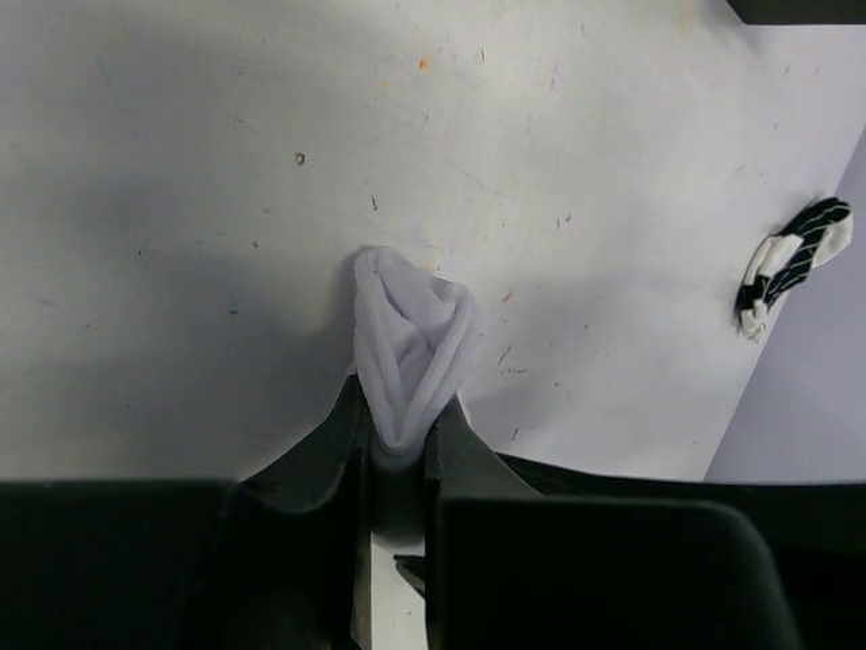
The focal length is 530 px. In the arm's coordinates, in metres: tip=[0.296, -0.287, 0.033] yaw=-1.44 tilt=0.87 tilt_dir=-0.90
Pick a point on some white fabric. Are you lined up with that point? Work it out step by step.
White fabric: pixel (416, 318)
Spot straight below the gripper: (360, 361)
Error right in the picture: about -0.001 m
Error up in the picture: about 0.024 m
Picture right, in the arm's axes = (cos(yaw), sin(yaw)) = (cos(-1.44), sin(-1.44)) = (0.130, -0.991)
Picture up, in the arm's axes = (-sin(yaw), cos(yaw)) = (0.991, 0.130)
Move = error right * picture right + error up * picture up = -0.001 * (0.130, -0.991) + 0.024 * (0.991, 0.130) = (0.024, 0.004) m
Target = tip + move = (0.296, -0.287) + (0.024, 0.004) = (0.320, -0.283) m
Length of the move = sqrt(0.024^2 + 0.004^2) = 0.024 m
Lined up (within 0.02 m)? 0.024 >= 0.02, so no
